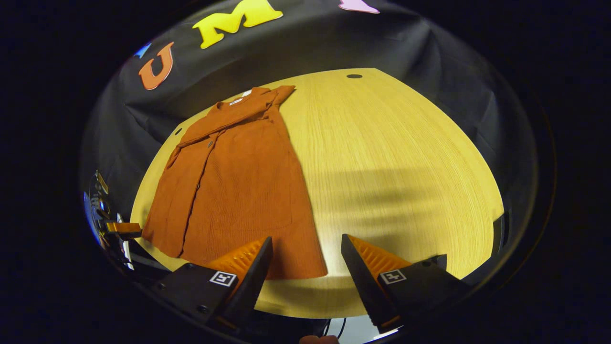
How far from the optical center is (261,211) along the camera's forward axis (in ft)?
0.609

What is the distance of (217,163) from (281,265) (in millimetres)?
236

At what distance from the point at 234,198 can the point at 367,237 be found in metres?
0.186

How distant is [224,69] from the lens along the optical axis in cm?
42.5

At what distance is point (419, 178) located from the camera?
161 mm

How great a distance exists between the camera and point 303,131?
266 millimetres

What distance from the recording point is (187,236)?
18.3 centimetres

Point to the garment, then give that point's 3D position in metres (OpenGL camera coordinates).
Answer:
(238,181), at (-0.104, -0.010, -0.223)

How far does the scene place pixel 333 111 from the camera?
28.6cm

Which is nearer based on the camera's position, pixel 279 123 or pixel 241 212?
pixel 241 212

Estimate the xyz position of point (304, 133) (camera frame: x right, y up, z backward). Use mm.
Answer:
(-2, 84, -261)

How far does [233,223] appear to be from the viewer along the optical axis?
18.2 centimetres

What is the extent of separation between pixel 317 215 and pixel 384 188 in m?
0.089

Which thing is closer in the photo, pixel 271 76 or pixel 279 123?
pixel 279 123

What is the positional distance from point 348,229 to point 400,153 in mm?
143

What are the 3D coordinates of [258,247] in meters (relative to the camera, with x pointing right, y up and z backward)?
(-0.043, -0.074, -0.122)

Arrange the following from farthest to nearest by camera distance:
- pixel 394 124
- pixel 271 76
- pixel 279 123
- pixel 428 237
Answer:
pixel 271 76, pixel 279 123, pixel 394 124, pixel 428 237

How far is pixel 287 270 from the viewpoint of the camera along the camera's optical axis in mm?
135
